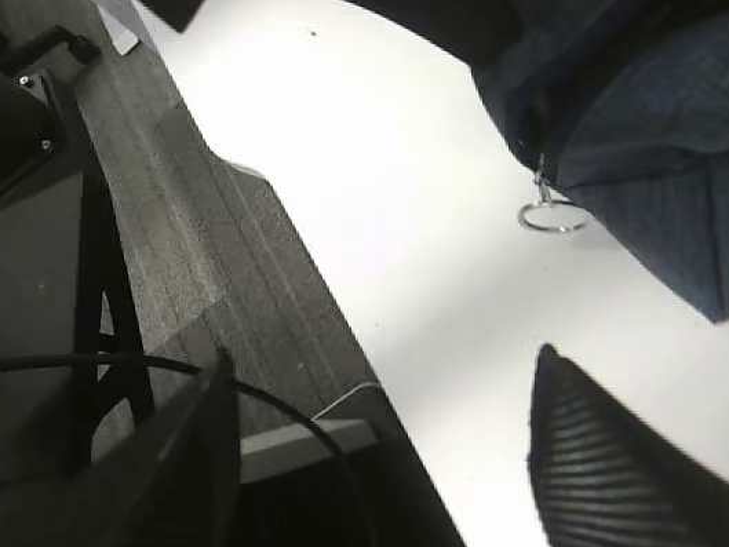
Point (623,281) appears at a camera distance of 31.4 cm.
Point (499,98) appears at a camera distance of 22.6 cm.
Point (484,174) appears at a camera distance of 36.7 cm.
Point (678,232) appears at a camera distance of 25.5 cm.
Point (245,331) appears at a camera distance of 138.3 cm.
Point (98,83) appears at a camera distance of 190.5 cm.
